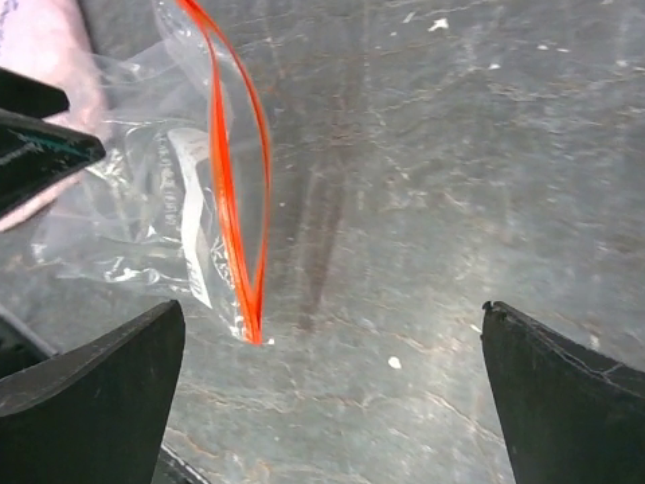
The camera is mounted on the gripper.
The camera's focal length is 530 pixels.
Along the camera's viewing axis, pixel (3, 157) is 257 millimeters out.
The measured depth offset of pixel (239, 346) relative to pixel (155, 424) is 259 millimeters.
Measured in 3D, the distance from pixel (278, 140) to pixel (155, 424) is 276 millimeters.
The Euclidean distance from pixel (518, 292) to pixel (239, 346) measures 206 millimeters.
